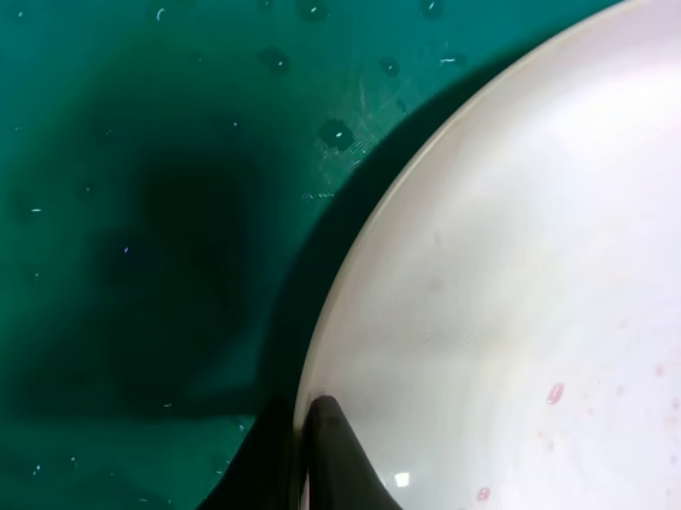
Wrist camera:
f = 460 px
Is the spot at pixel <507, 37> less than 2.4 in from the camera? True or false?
false
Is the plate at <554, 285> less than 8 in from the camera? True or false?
true
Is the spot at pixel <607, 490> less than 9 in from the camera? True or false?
true
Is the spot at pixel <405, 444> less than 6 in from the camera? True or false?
true
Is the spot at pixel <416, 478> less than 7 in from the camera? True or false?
true
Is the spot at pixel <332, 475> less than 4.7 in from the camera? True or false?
true
